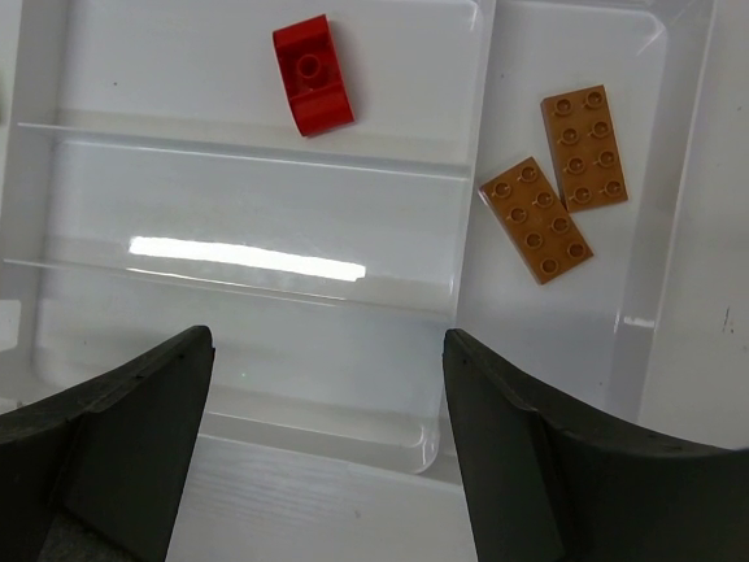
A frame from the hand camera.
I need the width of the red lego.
That'd be about 1.2 inches.
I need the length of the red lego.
My estimate is 2.4 inches.
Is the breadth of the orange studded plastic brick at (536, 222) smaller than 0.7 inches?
nope
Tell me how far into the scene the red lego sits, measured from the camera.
It's about 10.8 inches away.
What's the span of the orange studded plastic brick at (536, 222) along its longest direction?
2.4 inches, roughly.
